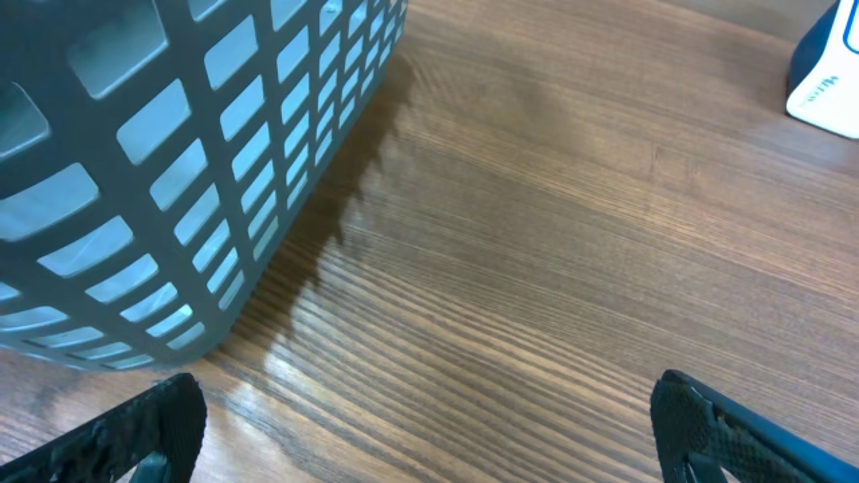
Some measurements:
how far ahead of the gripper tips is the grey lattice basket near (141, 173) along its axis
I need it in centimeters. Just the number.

4.6

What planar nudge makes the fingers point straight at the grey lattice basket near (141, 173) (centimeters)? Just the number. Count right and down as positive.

-8.0, -3.6

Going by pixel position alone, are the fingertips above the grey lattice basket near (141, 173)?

no

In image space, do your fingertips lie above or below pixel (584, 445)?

above

